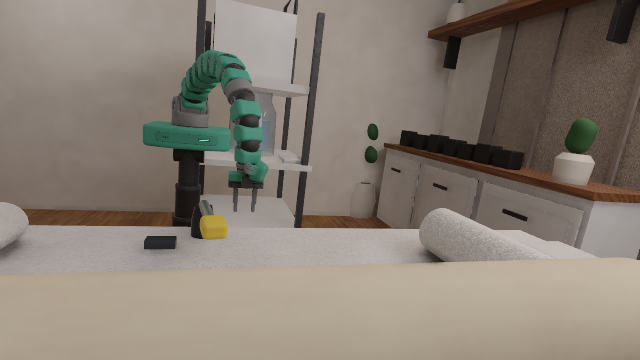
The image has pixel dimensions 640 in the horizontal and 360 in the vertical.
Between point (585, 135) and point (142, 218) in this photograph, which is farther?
point (142, 218)

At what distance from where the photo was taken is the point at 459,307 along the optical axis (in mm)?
477

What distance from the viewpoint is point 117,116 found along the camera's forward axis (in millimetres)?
3140

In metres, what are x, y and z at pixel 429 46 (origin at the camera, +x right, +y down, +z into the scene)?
(1.356, -1.653, 3.923)

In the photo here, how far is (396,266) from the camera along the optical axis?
1.786ft

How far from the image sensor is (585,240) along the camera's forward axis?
177.6 cm

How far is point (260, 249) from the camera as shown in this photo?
109.5 centimetres

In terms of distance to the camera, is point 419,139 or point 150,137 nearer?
point 150,137

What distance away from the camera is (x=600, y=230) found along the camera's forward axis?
1794 millimetres

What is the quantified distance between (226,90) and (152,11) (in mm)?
2722

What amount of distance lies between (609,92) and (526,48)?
2.902ft

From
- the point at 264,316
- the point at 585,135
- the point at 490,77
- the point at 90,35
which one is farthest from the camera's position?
the point at 490,77

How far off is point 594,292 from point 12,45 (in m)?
4.142

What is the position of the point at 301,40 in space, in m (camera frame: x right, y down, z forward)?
(-0.203, -1.531, 3.477)

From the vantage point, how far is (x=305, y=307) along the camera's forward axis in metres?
0.416

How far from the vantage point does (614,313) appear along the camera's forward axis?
0.557 meters

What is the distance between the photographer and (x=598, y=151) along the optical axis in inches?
90.67

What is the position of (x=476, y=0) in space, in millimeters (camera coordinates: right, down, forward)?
(1834, -2103, 3712)

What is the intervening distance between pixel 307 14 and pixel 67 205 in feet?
10.403

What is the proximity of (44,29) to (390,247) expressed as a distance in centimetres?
355.1

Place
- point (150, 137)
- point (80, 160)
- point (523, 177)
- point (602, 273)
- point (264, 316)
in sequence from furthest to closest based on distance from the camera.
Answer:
point (80, 160), point (523, 177), point (150, 137), point (602, 273), point (264, 316)

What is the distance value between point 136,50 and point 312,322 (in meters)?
3.499

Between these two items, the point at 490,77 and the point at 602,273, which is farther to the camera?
the point at 490,77
